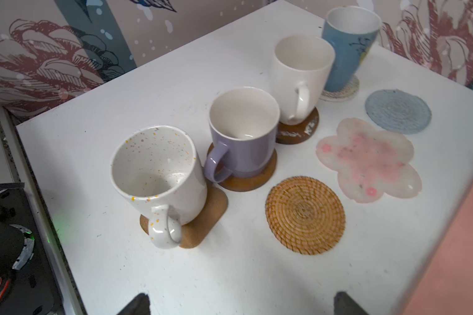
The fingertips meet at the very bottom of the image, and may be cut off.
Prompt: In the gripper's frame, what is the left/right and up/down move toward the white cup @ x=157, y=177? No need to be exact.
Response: Left by 12 cm / down by 4 cm

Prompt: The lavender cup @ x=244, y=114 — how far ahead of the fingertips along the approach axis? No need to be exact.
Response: Around 24 cm

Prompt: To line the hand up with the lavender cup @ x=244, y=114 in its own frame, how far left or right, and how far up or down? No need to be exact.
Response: Right by 1 cm / up by 4 cm

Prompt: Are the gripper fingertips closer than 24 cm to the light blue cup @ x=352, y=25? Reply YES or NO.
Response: NO

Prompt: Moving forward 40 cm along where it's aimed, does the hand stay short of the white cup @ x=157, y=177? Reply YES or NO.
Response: NO

